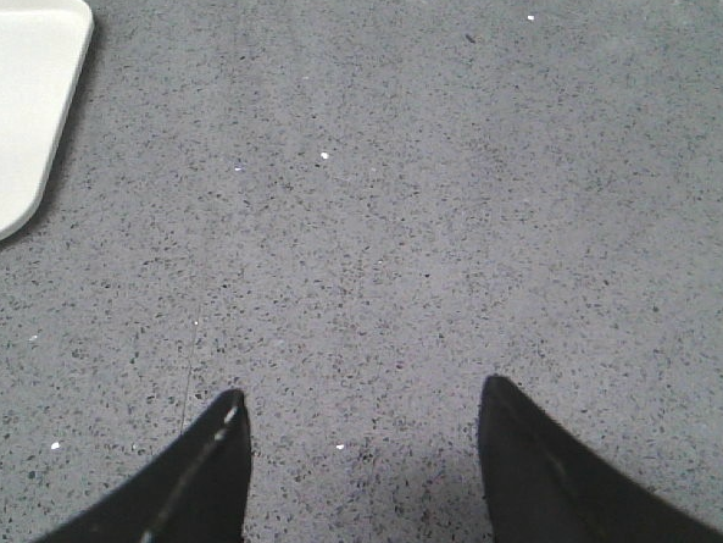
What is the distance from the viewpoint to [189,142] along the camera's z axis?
0.372 meters

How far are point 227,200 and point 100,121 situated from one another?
107 millimetres

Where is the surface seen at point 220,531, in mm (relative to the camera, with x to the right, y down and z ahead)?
(-21, 39, 92)

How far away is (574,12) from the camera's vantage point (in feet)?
1.486

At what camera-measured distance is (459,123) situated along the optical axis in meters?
0.386

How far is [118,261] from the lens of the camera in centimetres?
32.3

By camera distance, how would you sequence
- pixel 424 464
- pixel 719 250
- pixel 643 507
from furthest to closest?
pixel 719 250 → pixel 424 464 → pixel 643 507

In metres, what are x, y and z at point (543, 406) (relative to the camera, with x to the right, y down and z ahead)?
(0.085, 0.063, 0.284)

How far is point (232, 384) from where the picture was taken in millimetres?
286

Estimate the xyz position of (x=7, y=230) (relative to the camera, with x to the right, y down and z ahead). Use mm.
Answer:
(-187, -22, 319)

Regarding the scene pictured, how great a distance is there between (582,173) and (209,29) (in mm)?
277

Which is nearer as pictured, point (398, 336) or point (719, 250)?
point (398, 336)

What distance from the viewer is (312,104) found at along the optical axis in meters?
0.393

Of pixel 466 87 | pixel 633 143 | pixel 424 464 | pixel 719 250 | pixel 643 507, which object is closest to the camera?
pixel 643 507

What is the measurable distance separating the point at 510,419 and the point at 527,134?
12.47 inches

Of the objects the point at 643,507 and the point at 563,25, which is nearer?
the point at 643,507

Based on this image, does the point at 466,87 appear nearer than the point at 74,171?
No

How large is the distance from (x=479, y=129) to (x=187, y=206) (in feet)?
0.614

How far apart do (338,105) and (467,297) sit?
0.161m

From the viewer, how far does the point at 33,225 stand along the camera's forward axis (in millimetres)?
334

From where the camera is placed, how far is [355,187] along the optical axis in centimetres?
35.5

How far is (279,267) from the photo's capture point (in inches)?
12.71

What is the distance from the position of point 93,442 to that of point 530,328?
214 millimetres
